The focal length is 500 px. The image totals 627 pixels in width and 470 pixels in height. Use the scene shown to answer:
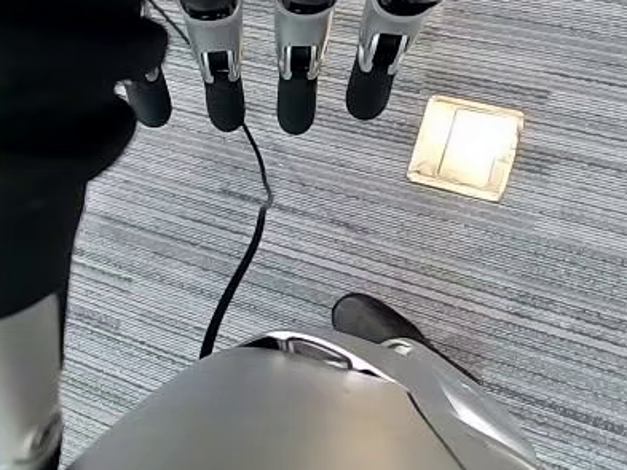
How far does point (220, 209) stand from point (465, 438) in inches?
18.25

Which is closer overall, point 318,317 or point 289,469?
point 289,469

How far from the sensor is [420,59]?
57.9 centimetres

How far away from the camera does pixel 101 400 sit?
0.565m

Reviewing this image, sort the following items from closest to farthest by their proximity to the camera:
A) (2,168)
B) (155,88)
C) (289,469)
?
(2,168) → (289,469) → (155,88)

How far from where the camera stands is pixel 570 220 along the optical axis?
551mm

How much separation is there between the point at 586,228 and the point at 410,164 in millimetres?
184

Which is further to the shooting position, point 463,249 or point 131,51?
point 463,249

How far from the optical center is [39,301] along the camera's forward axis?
6.8 centimetres

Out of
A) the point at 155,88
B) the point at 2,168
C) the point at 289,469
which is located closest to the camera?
the point at 2,168

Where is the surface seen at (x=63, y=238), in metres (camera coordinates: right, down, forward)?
(-0.034, 0.000, 0.066)

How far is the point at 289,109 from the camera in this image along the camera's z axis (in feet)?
0.638

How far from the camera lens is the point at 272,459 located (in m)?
0.091

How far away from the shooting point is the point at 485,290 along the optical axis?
550 mm

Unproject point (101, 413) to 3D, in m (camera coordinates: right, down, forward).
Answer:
(-0.250, 0.211, 0.567)

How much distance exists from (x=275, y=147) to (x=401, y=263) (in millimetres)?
193

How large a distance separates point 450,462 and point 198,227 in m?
0.484

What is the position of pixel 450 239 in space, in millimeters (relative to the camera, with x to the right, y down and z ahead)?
(144, 5, 557)

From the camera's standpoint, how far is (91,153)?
59mm

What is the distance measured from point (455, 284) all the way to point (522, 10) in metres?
0.300

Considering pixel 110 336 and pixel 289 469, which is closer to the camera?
pixel 289 469

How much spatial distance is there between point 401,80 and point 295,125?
408 mm

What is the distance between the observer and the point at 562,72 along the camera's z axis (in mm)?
561
